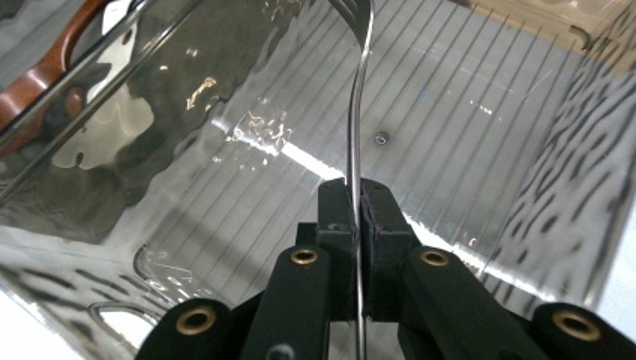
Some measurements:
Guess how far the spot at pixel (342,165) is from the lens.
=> Around 18cm.
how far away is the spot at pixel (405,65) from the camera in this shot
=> Close to 19cm.
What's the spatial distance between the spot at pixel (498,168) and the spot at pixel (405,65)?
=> It's about 8cm.
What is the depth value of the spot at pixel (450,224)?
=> It's 16cm away.
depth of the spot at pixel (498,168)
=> 17cm or so.
